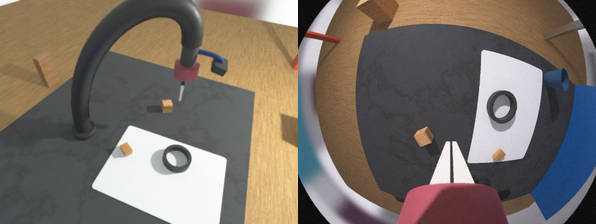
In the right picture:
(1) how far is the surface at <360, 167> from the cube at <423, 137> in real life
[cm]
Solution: It comes to 262.0 cm.
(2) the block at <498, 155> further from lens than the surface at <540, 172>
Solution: No.
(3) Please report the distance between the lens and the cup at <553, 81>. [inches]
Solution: Looks like 8.0 in.
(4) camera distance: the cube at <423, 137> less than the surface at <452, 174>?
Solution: Yes.
